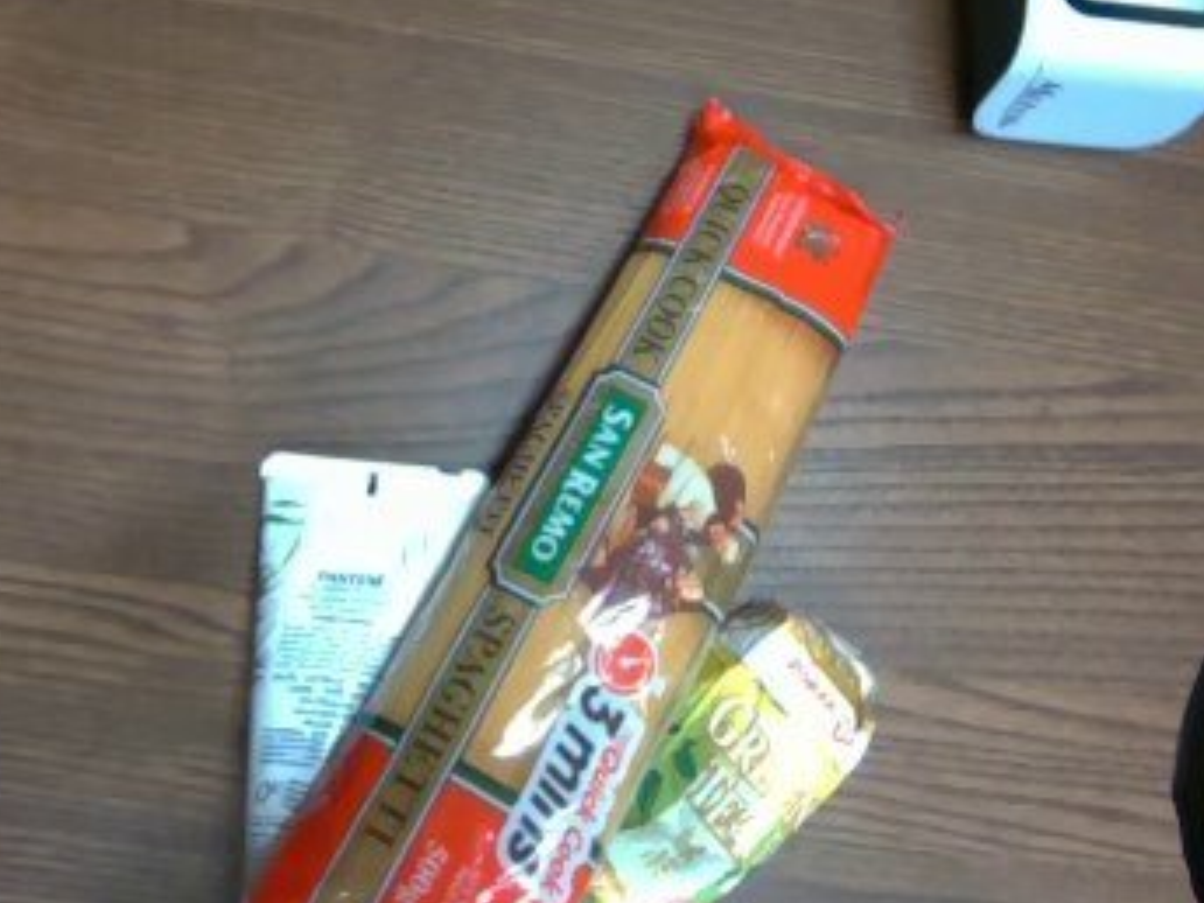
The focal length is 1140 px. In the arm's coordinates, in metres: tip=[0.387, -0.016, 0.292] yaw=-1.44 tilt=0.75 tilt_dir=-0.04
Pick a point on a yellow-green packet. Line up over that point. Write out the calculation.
Yellow-green packet: at (764, 743)
Where the gripper would land: (425, 656)
Gap right in the image: about 0.103 m
Gap up in the image: about -0.025 m
Image right, in the arm's axes = (cos(yaw), sin(yaw)) = (cos(-1.44), sin(-1.44)) = (0.130, -0.991)
Image up, in the arm's axes = (-sin(yaw), cos(yaw)) = (0.991, 0.130)
Move = gap right * image right + gap up * image up = 0.103 * (0.130, -0.991) + (-0.025) * (0.991, 0.130) = (-0.011, -0.105) m
New position = tip + move = (0.387, -0.016) + (-0.011, -0.105) = (0.376, -0.121) m
Distance to move = sqrt((-0.011)^2 + (-0.105)^2) = 0.106 m
Lined up before moving (within 0.02 m)? 0.106 >= 0.02, so no
